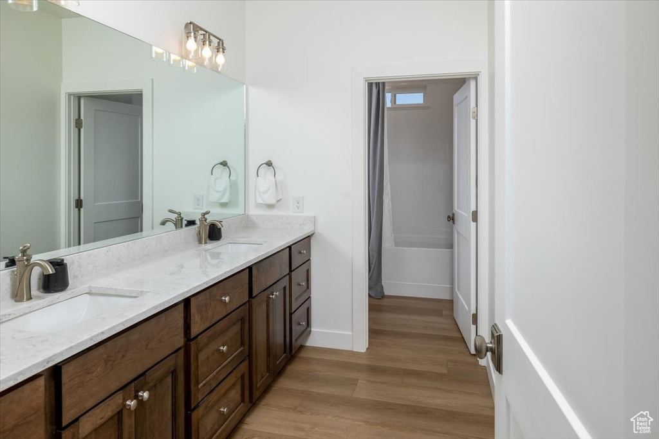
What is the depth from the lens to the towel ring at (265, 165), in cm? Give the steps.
Opposite edges: (256, 171), (276, 171)
Physical span parallel to the image plane ≈ 14.9 cm
Span in the image = 276 − 256 = 20 px
Focal length ≈ 430 px
Depth = focal length × physical span ÷ span in the image = 430 × 14.9 ÷ 20 = 320.4 cm
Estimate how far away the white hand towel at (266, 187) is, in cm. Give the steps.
Opposite edges: (268, 173), (268, 204)
Physical span parallel to the image plane ≈ 22.5 cm
Span in the image = 204 − 173 = 31 px
Depth = focal length × physical span ÷ span in the image = 430 × 22.5 ÷ 31 = 312.1 cm
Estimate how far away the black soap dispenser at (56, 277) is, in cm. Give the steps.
Opposite edges: (55, 257), (55, 293)
Physical span parallel to the image plane ≈ 12.3 cm
Span in the image = 293 − 257 = 36 px
Depth = focal length × physical span ÷ span in the image = 430 × 12.3 ÷ 36 = 146.9 cm
